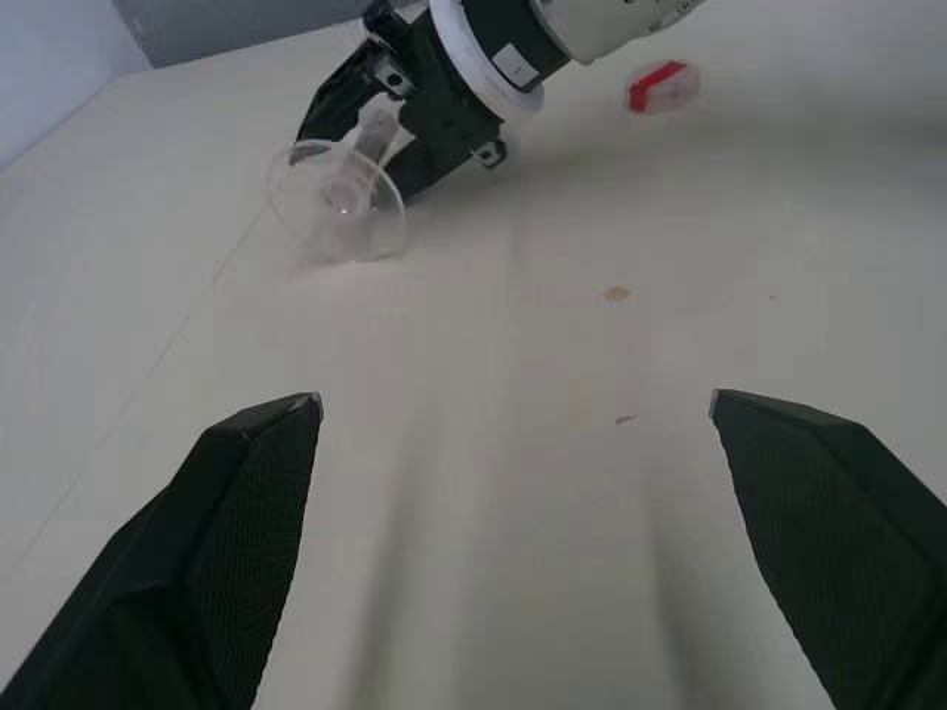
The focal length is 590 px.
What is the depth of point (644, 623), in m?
0.158
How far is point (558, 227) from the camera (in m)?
0.282
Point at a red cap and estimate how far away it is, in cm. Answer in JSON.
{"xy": [657, 86], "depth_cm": 31.7}
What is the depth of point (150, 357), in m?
0.314
